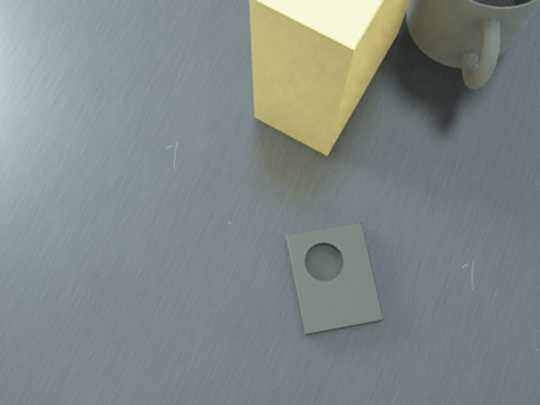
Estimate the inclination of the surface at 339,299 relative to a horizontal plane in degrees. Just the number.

0

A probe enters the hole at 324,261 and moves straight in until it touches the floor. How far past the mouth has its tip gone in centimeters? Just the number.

0.7

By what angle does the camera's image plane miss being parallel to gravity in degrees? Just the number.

75

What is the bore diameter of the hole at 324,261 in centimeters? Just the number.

2.5

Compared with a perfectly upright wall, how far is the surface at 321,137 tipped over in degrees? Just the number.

0

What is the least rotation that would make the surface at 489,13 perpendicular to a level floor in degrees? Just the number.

1

